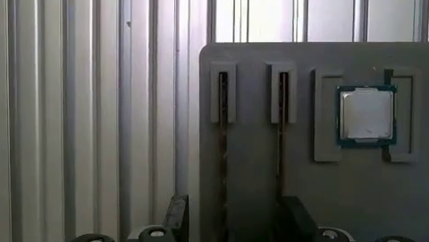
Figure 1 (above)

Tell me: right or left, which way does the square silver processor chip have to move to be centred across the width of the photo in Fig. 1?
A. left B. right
A
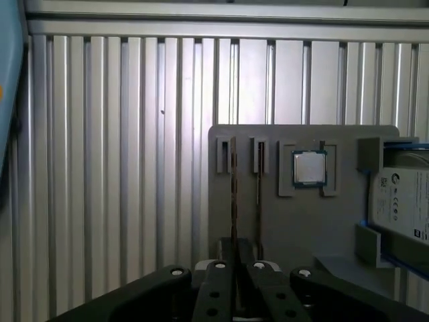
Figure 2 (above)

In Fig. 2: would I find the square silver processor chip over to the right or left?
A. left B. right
B
